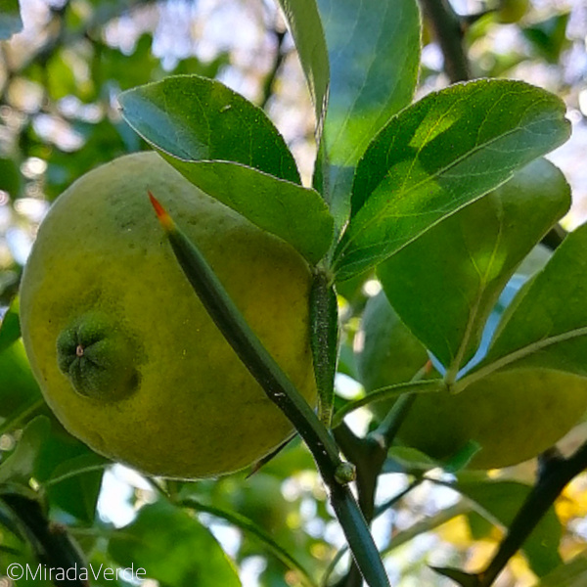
Does the width of the green leaf @ (442, 161) exceed 1.3 inches? Return a boolean. -> false
Where along the depth axis is the green leaf @ (442, 161), counting from the camera, in inches? Number only. -> 6.5
The green citrus fruit @ (158, 323): how wide, in inches? Number only. -> 1.7
